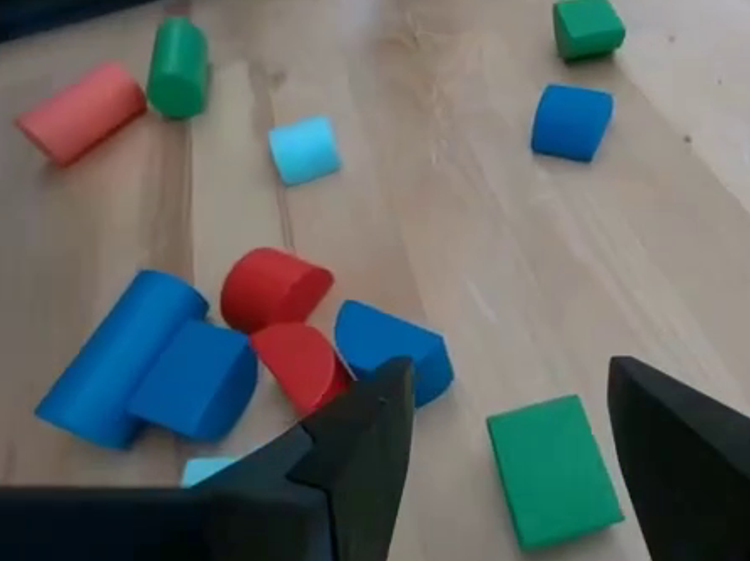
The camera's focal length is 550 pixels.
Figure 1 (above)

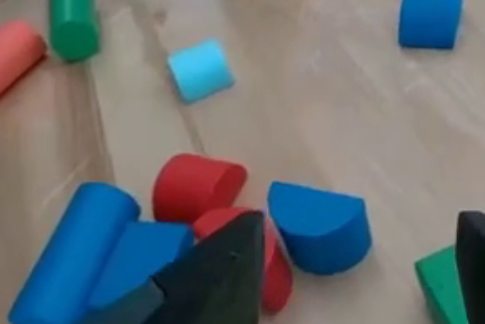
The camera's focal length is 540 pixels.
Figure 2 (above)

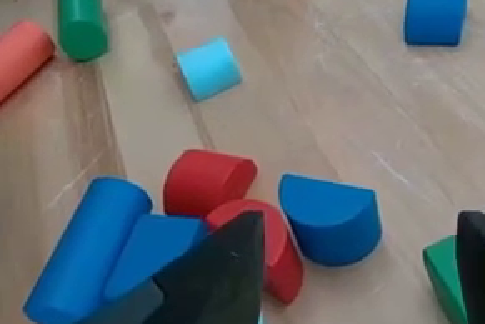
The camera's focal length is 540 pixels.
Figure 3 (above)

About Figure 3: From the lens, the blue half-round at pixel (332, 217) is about 20 centimeters away.
